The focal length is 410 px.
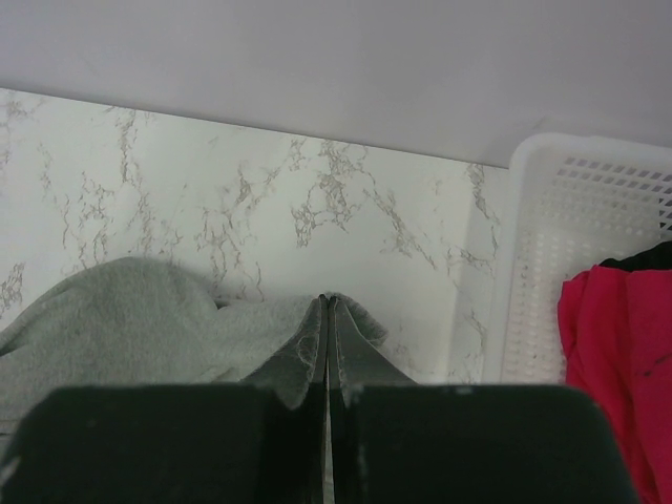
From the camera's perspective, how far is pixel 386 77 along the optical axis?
1.237 feet

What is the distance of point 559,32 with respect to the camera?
296 millimetres

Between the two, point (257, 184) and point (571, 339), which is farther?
point (257, 184)

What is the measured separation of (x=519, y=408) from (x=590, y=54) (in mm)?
366

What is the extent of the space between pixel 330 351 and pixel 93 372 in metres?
0.38

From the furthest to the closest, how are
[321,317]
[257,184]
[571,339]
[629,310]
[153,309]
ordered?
[257,184], [153,309], [571,339], [629,310], [321,317]

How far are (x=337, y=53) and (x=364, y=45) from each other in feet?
0.09

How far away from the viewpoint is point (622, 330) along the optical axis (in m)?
0.35

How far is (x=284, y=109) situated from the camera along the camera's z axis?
45.7cm

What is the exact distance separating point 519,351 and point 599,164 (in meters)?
0.18

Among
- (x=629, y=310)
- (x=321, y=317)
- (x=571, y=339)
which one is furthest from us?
(x=571, y=339)

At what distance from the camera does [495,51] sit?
1.064 ft

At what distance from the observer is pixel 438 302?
16.26 inches

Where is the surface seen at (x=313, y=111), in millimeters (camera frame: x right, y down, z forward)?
(-23, -154, 449)

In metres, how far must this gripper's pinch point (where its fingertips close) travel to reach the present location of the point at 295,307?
0.25

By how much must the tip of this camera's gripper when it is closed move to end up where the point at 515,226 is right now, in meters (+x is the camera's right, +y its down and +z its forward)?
(0.145, -0.042, 0.174)

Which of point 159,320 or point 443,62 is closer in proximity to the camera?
point 443,62

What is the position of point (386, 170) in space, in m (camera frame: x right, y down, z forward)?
(0.060, -0.093, 0.467)

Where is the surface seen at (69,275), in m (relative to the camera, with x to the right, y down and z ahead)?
(-0.289, 0.025, 0.445)

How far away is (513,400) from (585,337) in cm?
39.2

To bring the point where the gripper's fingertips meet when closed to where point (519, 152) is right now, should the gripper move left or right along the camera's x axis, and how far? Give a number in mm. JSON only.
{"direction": "right", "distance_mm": 159}

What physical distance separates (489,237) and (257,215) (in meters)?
0.25

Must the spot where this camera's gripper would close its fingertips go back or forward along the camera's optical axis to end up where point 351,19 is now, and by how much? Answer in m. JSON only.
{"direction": "forward", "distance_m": 0.180}

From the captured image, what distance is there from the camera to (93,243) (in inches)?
17.99

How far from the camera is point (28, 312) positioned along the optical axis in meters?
0.40

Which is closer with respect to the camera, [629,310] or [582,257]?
[629,310]

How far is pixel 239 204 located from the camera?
0.46 meters
